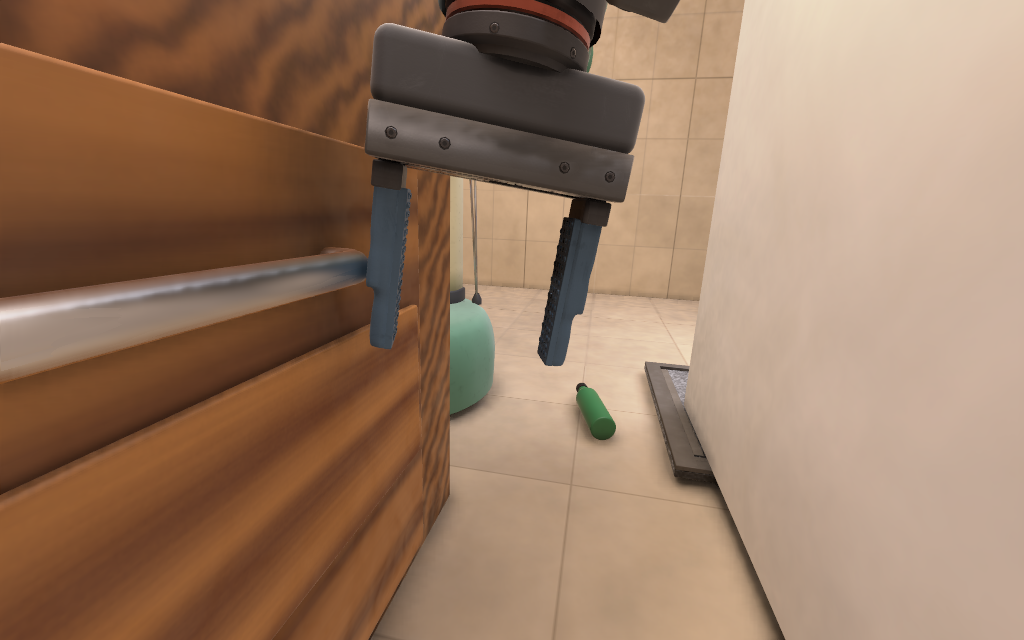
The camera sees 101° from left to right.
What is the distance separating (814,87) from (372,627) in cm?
68.8

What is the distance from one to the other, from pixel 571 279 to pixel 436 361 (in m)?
0.420

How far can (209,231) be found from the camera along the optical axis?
0.474 ft

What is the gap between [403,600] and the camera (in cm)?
51.8

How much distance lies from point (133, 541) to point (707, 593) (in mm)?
627

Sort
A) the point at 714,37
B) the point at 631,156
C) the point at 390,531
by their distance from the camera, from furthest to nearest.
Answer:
the point at 714,37 → the point at 390,531 → the point at 631,156

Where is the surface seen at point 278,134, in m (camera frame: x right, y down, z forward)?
(-0.095, -0.075, 0.171)

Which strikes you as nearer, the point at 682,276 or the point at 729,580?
the point at 729,580

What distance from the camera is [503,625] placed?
49.2 cm

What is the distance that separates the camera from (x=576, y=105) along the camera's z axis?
171 mm

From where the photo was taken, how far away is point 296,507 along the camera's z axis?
0.194 m

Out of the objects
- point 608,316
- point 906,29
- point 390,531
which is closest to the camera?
point 390,531

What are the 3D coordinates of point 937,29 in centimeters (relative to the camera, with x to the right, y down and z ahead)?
(31.2, -21.3, 30.8)

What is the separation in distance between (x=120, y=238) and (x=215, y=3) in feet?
0.613

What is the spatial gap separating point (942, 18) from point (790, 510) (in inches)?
17.82

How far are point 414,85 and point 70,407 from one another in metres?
0.145

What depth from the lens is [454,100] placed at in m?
0.163

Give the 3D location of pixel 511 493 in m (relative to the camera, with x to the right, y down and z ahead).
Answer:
(-0.001, 0.299, 0.724)

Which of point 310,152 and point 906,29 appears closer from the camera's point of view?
point 310,152

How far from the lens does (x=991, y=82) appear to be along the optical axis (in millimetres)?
260

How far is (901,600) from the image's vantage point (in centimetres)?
29.5

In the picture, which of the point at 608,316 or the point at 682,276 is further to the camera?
the point at 682,276

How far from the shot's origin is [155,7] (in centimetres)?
19.5
